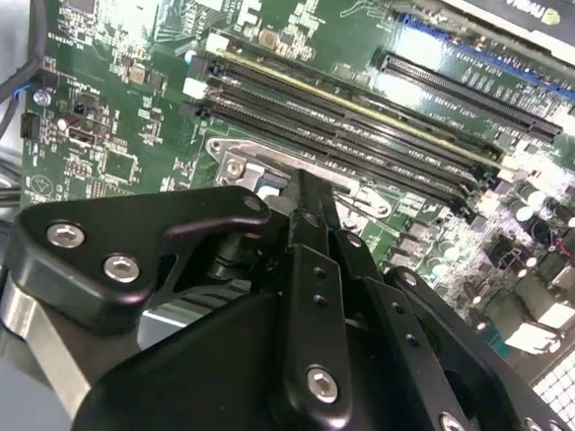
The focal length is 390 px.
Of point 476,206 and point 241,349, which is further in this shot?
point 476,206

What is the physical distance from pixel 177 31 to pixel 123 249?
0.136 metres

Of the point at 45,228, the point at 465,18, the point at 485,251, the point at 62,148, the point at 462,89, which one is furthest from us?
the point at 485,251

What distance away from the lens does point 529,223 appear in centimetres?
21.4

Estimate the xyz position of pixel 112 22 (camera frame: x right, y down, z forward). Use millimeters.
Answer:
(-79, -87, 173)

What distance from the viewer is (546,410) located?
8.7cm

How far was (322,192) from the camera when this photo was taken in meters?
0.150

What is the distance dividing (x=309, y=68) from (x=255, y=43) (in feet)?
0.087

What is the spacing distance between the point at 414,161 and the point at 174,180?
127mm

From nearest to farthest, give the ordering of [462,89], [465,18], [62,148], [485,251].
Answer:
[465,18] → [462,89] → [62,148] → [485,251]

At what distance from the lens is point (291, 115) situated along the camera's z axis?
18.9 cm

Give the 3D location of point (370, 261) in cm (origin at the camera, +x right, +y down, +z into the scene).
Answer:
(2.5, 1.4, 12.0)

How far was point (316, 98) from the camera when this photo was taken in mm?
184

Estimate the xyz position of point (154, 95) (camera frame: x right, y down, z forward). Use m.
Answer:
(-0.065, -0.059, 0.188)

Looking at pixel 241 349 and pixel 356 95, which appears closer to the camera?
pixel 241 349

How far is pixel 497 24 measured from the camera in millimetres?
105

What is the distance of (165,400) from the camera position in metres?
0.056

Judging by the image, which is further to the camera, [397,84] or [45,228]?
[397,84]

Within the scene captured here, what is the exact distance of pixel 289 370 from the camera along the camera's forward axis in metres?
0.063

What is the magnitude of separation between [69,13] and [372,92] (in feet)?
0.468

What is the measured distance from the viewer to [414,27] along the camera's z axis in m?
0.168

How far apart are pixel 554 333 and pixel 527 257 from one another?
0.146 ft

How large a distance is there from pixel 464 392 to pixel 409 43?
14.3 centimetres
